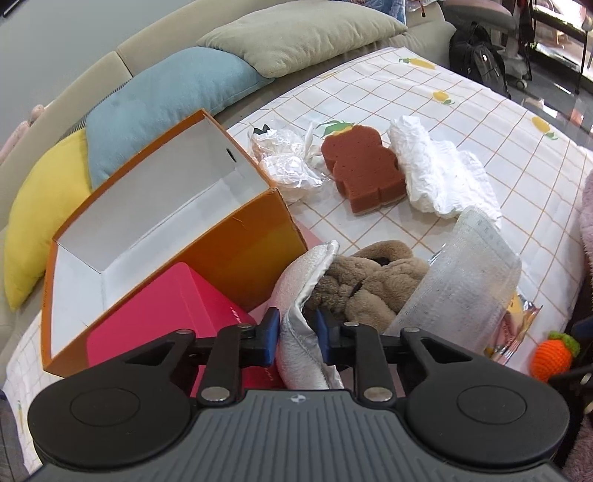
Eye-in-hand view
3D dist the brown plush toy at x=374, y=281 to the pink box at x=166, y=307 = 13.8 centimetres
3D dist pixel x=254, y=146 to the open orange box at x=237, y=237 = 17.1 centimetres
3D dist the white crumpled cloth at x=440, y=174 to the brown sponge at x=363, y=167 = 8.7 centimetres
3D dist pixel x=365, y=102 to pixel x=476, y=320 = 40.5 centimetres
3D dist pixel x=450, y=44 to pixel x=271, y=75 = 72.2 centimetres
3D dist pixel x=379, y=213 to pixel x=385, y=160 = 6.1 centimetres
